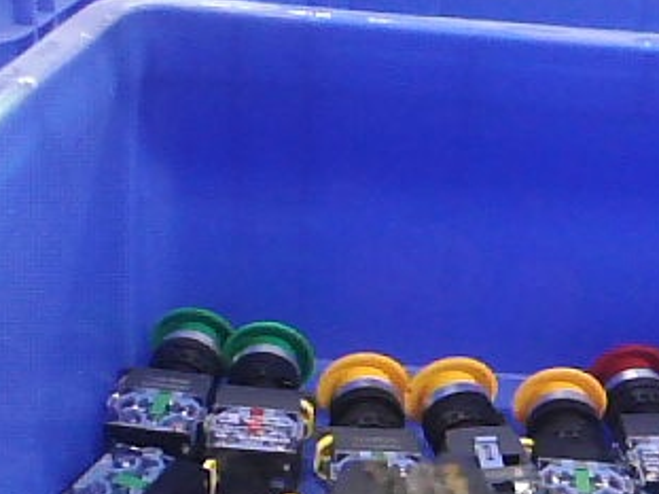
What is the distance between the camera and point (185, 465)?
36.2 centimetres

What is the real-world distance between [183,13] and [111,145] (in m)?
0.06

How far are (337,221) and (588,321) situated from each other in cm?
11.9

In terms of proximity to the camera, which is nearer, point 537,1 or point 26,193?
point 26,193

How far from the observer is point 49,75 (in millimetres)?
331

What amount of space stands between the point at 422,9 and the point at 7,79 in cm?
42.7

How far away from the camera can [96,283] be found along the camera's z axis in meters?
0.38

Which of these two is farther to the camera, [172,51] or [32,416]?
[172,51]

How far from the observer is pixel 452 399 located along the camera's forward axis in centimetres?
39.8

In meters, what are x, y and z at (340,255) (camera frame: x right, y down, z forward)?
(0.005, 0.004, 0.448)

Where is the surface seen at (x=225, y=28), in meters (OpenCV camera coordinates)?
(-0.040, -0.085, 0.416)

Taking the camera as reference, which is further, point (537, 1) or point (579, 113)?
point (537, 1)

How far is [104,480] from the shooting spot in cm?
35.5

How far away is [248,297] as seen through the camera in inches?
18.06

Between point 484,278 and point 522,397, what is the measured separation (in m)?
0.06

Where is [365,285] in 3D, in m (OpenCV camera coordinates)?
(0.016, 0.017, 0.454)

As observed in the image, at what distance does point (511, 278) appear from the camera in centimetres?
44.7

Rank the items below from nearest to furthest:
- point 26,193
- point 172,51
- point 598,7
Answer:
point 26,193 → point 172,51 → point 598,7

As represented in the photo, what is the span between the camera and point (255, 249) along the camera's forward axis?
0.45 meters

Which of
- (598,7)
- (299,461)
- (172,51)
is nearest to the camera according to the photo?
(299,461)

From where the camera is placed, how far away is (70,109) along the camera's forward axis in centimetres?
35.1

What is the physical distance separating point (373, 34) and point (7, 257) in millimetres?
176

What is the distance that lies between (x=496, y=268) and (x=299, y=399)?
0.11 metres
